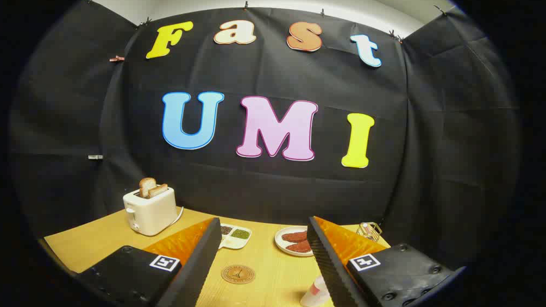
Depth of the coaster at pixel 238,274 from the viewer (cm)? 37.8 centimetres
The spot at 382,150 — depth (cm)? 80.4 centimetres
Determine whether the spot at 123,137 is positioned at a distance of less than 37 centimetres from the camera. no
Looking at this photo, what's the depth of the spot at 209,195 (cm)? 79.6 centimetres
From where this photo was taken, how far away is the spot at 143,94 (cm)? 76.4 centimetres
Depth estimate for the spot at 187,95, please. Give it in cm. 76.1 centimetres
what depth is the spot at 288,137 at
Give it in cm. 79.1 centimetres
